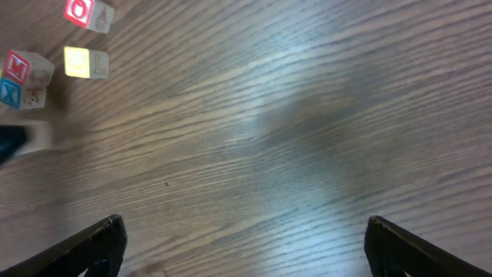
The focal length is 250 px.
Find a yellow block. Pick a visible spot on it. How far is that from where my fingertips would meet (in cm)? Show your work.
Where the fingertips would meet: at (243, 229), depth ≈ 9.5 cm
Yellow block: at (78, 60), depth ≈ 26.1 cm
Ahead = object depth - fingertip depth = 26.1 - 9.5 = 16.6 cm
Right of the fingertips ≈ -17.5 cm
Down from the fingertips ≈ -11.6 cm
Straight-line distance = √(ahead² + right² + down²) = √(16.6² + (-17.5)² + (-11.6)²) = 26.8 cm
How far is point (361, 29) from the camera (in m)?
0.225
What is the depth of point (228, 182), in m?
0.287
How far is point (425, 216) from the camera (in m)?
0.248
